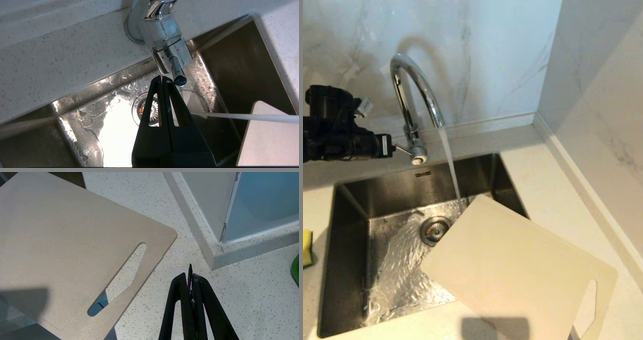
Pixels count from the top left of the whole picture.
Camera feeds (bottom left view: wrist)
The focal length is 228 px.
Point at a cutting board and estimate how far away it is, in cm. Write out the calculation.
Position in the image: (47, 249)
Endpoints: (12, 305), (90, 191)
Size in the image = sqrt((90 - 12)^2 + (305 - 191)^2) = 138 px
Actual size: about 24.6 cm
Depth = focal length * actual size / size in the image = 228 * 24.6 / 138 = 40.6 cm
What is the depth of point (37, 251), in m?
0.38
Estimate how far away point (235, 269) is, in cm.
35.7
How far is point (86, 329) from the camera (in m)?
0.33
